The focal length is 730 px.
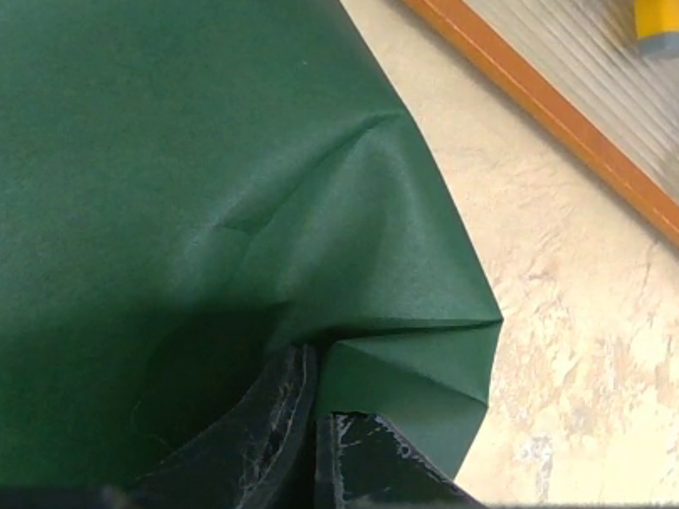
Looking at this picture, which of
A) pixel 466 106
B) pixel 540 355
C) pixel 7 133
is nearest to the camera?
pixel 7 133

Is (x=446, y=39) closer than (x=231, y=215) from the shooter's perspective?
No

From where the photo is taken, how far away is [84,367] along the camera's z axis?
0.453 ft

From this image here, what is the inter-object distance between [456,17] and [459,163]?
72 mm

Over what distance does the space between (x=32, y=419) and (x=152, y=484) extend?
6.9 cm

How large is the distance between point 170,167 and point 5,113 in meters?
0.03

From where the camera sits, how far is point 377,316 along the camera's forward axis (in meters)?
0.14

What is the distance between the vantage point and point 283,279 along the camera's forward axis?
0.474 ft

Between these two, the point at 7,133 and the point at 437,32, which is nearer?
the point at 7,133

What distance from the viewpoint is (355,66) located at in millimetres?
147

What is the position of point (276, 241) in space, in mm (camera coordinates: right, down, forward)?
(-12, -3, 145)

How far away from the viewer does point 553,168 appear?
0.41 m

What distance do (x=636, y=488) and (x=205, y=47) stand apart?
1.380 ft

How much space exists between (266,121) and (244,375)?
50 mm

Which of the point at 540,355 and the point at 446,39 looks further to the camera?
the point at 540,355

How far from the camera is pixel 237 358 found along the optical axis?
0.474ft

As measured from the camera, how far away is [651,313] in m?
0.47

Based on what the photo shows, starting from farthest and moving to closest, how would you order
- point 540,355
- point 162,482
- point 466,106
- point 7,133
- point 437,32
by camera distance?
1. point 540,355
2. point 466,106
3. point 437,32
4. point 7,133
5. point 162,482

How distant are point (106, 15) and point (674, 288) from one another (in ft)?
1.48

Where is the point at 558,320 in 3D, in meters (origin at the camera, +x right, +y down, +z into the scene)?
(0.125, 0.037, 0.411)

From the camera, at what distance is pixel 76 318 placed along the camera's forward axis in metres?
0.14

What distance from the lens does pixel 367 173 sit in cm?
14.5

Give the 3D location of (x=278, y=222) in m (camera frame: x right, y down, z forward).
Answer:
(-0.012, -0.006, 0.145)
